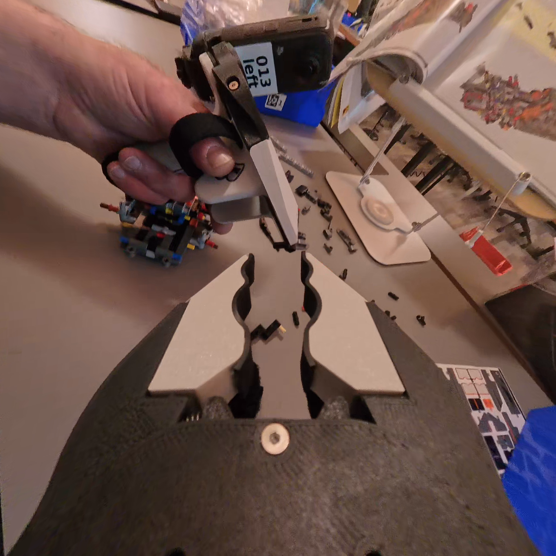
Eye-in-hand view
Tell me the distance from the viewpoint to the sticker sheet at x=487, y=400. (Unit: mm) Roughly is fine.
=> 311 millimeters
how far away is the partly built model at x=159, y=231 from the camera in this shot
(Unit: mm) Roughly is fine.
=> 248 millimeters
Depth ordering question: pixel x=193, y=53 in front of pixel x=287, y=341 relative to the camera? Answer yes or no.
=> yes
Not the pixel distance, the real one: how far is the sticker sheet at x=487, y=400 from the blue bin at x=529, y=466, in mm? Roughly is fine.
=> 74 millimeters
